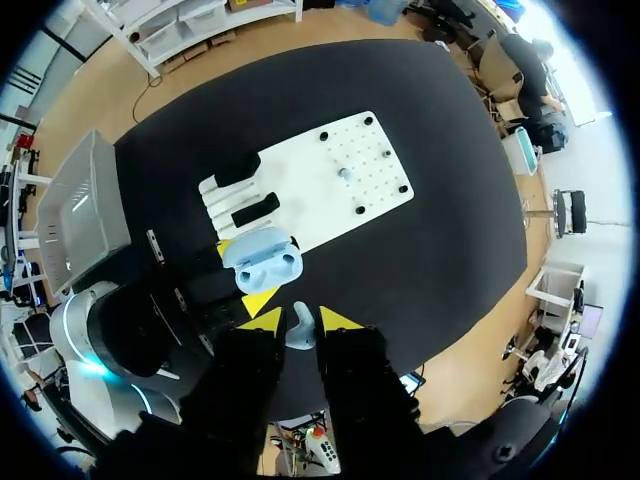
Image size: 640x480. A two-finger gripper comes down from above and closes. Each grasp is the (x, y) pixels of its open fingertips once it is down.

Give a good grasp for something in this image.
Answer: [[333, 179], [353, 173]]

